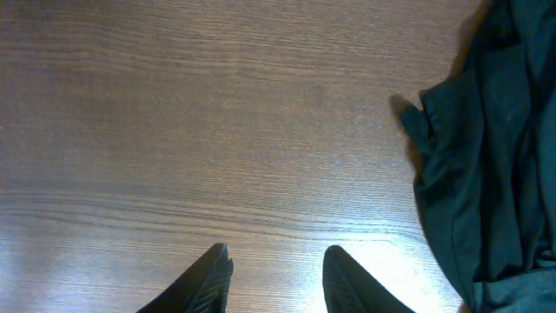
- Point (43, 214): less than 0.2 metres from camera? Answer yes or no.
- No
- How far is point (400, 78) from where the picture was taken?
- 0.298 metres
- Say the depth of point (489, 139).
- 0.287 metres
- For this image, determine the depth of point (292, 181).
- 0.305 metres
- Give an estimate of the distance between point (400, 78) and point (459, 119).
- 0.074 metres
